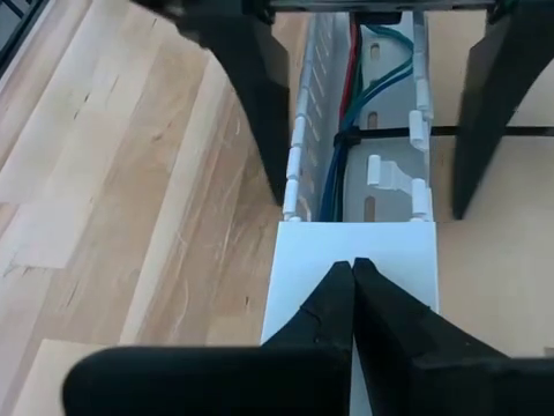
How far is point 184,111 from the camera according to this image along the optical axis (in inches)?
8.66

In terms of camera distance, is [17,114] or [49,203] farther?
[17,114]

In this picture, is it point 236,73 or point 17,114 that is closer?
point 236,73

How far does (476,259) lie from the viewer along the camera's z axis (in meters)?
0.137

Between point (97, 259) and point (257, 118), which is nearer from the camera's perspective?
point (257, 118)

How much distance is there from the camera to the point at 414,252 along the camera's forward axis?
10.5 cm

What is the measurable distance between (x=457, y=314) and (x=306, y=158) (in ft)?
0.260

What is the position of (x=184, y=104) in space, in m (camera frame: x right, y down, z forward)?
(-0.053, -0.060, 0.223)

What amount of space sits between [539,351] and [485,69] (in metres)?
0.098

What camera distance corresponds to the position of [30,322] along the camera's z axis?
190mm

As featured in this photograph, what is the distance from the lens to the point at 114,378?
3.7cm

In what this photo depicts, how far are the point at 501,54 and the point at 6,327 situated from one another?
243mm

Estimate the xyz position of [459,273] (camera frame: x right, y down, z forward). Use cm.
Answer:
(7.0, 2.5, 13.7)

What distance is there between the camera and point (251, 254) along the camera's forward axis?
16.8 cm

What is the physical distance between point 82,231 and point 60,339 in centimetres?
5.4

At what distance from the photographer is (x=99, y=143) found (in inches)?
9.06

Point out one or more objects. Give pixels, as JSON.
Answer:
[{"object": "white slotted channel", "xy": [417, 138]}, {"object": "cables", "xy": [343, 127]}, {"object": "slotted strip", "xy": [396, 206]}]

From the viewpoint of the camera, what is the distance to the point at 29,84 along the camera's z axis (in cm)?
27.6
